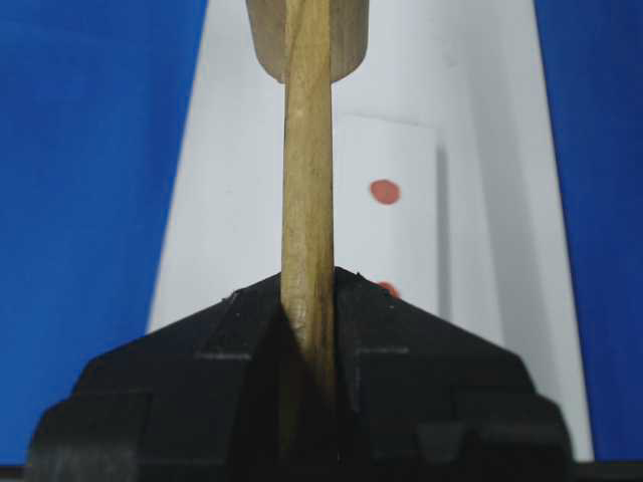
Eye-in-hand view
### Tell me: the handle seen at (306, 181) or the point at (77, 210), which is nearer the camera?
the handle seen at (306, 181)

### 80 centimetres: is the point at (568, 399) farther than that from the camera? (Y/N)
N

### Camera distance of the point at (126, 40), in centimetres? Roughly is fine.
39 centimetres

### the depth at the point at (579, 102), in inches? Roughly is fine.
17 inches

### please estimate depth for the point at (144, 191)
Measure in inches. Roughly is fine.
14 inches

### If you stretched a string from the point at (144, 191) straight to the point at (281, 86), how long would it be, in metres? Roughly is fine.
0.11 metres

